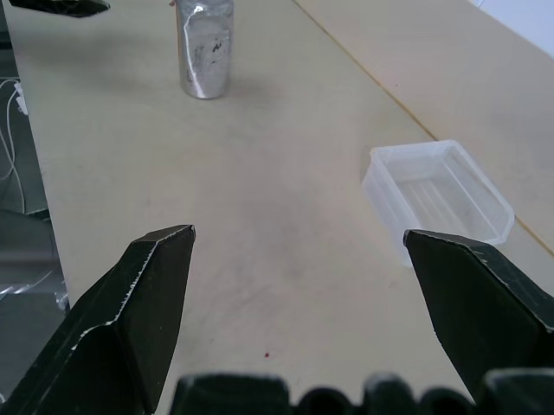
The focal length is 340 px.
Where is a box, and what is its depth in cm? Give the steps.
Location: (437, 194)
Opposite edges: (376, 211), (492, 183)
Size in the image = sqrt((492 - 376)^2 + (211 - 183)^2) = 119 px
Physical size ≈ 10.8 cm
Depth = focal length * physical size / size in the image = 340 * 10.8 / 119 = 30.9 cm
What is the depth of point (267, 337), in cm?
23.6
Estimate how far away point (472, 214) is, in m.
0.315
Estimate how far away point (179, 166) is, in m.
0.312
